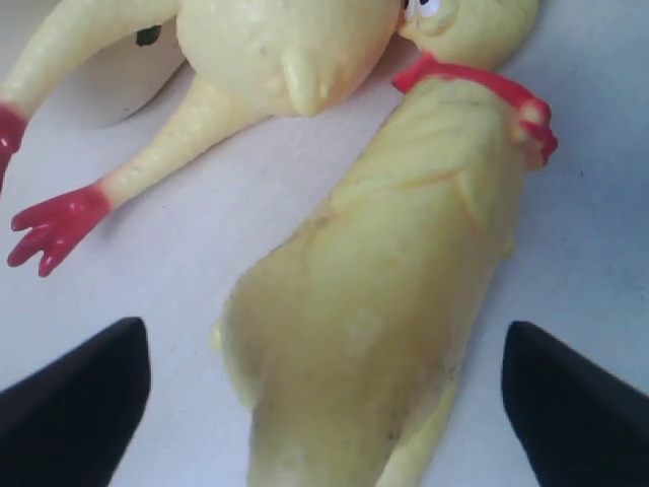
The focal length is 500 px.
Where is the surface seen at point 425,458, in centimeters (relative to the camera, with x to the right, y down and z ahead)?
(3.5, 8.0, 17.0)

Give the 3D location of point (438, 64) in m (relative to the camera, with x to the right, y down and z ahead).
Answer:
(0.045, -0.060, 0.194)

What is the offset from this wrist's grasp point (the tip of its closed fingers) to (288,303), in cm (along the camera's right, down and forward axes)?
(-1.0, -1.1, 0.7)

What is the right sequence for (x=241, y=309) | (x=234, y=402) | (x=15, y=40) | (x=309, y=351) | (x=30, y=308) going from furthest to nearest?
1. (x=30, y=308)
2. (x=234, y=402)
3. (x=15, y=40)
4. (x=241, y=309)
5. (x=309, y=351)

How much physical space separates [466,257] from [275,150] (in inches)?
4.58

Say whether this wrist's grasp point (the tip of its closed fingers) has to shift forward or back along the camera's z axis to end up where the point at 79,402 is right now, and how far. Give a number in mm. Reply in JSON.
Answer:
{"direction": "back", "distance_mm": 31}

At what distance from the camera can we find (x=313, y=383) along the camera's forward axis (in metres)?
0.115

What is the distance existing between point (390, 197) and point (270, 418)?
60 mm

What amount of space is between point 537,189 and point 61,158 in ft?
0.710

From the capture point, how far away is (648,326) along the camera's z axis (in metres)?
0.182

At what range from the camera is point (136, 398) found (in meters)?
0.112

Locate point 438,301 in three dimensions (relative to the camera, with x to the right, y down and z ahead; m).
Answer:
(0.029, 0.020, 0.126)

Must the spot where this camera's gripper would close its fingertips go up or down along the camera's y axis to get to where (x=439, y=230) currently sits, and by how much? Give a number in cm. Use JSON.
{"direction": "up", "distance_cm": 2.9}

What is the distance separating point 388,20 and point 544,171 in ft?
0.284

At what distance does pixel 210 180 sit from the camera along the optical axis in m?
0.226

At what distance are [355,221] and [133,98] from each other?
0.482 feet

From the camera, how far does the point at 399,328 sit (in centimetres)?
12.0

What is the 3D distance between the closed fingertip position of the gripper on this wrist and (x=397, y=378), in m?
0.017

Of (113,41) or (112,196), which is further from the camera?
(112,196)

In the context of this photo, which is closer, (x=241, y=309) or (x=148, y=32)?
(x=241, y=309)

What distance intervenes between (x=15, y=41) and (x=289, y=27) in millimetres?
92

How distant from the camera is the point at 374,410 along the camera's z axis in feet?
0.380

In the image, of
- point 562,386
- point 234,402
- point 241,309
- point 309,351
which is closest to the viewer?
point 562,386

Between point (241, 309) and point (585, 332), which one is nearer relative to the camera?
point (241, 309)

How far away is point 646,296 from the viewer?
0.606 feet

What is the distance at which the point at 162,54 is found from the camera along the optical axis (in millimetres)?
217

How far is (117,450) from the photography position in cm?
10.4
